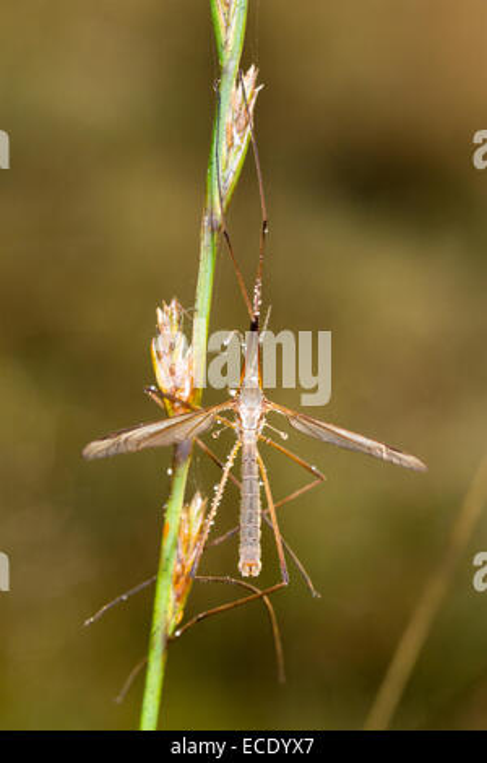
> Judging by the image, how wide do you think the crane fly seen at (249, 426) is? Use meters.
approximately 0.035 meters
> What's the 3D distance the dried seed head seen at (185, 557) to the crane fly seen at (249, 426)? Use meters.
approximately 0.022 meters
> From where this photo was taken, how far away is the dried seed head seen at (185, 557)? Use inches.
approximately 3.9 inches
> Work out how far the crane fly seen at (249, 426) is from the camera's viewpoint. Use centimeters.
approximately 11.7 centimeters
